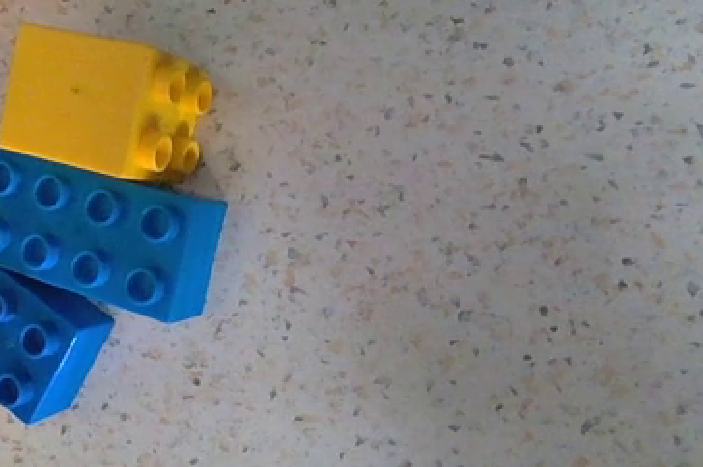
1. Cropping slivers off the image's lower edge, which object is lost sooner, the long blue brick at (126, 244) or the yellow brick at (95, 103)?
The long blue brick
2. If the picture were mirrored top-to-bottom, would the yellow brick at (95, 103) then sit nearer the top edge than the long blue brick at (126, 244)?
No
